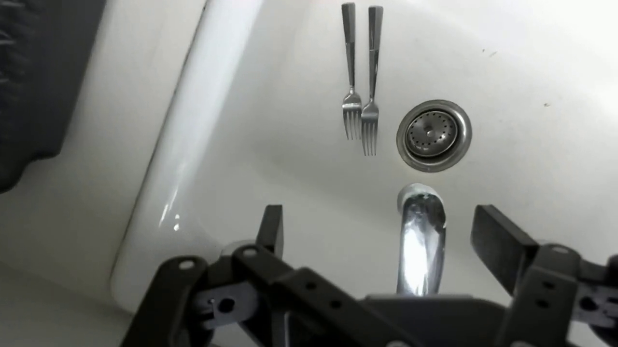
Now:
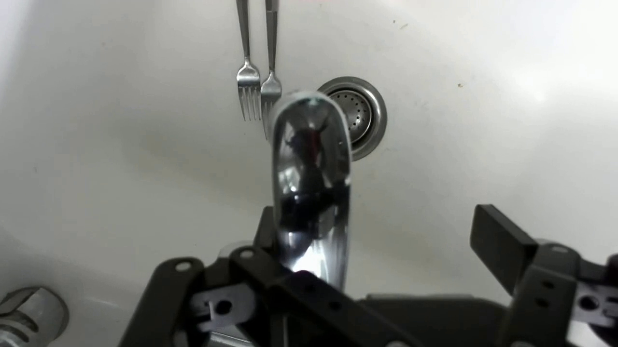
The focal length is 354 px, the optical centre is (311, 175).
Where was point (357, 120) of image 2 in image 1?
[443, 135]
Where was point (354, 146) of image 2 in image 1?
[440, 159]
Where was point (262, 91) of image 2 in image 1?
[363, 116]
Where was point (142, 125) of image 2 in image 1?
[269, 142]
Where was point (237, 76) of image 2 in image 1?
[343, 103]
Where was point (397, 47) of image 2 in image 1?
[485, 72]
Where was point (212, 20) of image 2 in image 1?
[325, 60]
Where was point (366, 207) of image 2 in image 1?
[448, 211]
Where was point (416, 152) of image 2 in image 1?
[499, 164]
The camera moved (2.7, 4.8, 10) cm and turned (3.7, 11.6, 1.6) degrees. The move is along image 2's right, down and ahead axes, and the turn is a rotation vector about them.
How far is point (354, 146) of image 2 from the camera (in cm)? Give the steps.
In image 1: (440, 159)
Lens distortion: small
With the camera's turn undone = (440, 159) rotated by (-3.7, -11.6, -1.6) degrees = (363, 180)
Parallax in y = 180 - 146 = 34 px
Pixels from centre = 180 - 175 = 5 px
Depth = (focal length * move down - pixels from centre * move ahead) / parallax = (354 * 4.8 - 5 * 10) / 34 = (1699.2 - 50) / 34 = 1649.2 / 34 = 48.5 cm
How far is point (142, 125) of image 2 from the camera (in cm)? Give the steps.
In image 1: (269, 142)
Lens distortion: small
With the camera's turn undone = (269, 142) rotated by (-3.7, -11.6, -1.6) degrees = (193, 166)
Parallax in x = 193 - 142 = 51 px
Pixels from centre = 193 - 311 = -118 px
Depth = (focal length * move right - pixels from centre * move ahead) / parallax = (354 * 2.7 - (-118) * 10) / 51 = (955.8 - (-1180)) / 51 = 2135.8 / 51 = 41.9 cm
